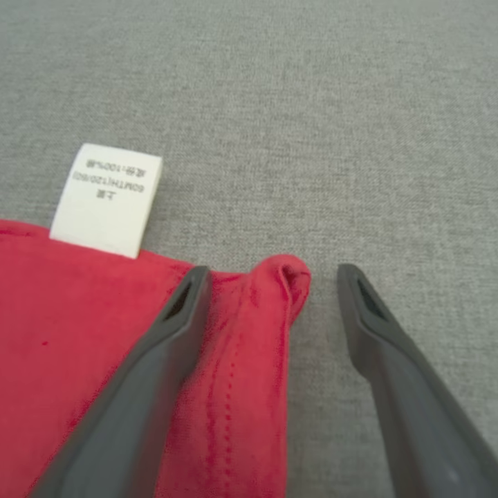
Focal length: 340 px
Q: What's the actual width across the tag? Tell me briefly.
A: About 3 centimeters.
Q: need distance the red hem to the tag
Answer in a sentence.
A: They're about 7 centimeters apart.
